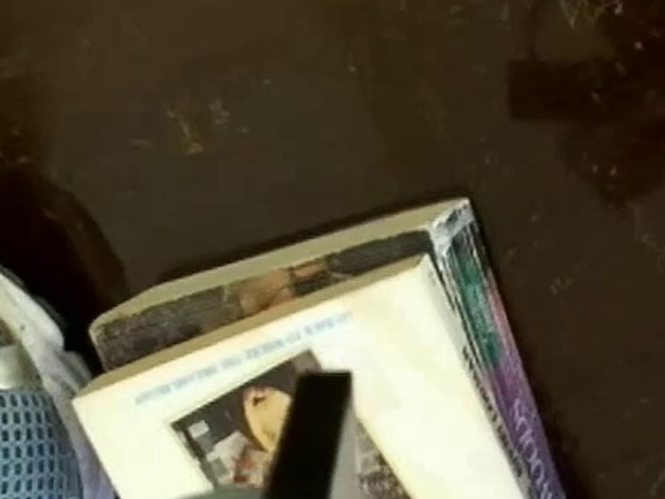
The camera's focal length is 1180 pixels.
> how far apart the point at (607,147) and the point at (588,351)
I need it in mm. Return JSON.
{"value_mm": 62}
> Please verify whether the lens is less than 780 millimeters from the point at (268,36). Return JSON.
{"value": true}
> What is the depth value of the point at (247,68)? I need it in mm. Return JSON.
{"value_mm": 353}
> How far back from the lens is the point at (607,147)? I need it in mm. Return JSON.
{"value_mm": 332}
> What is the depth value of the point at (362,58)? I need it in mm. Return JSON.
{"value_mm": 344}
> Give me the direct distance from the point at (268,36) to the point at (247,68). I need it in mm. Return JSON.
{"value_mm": 12}
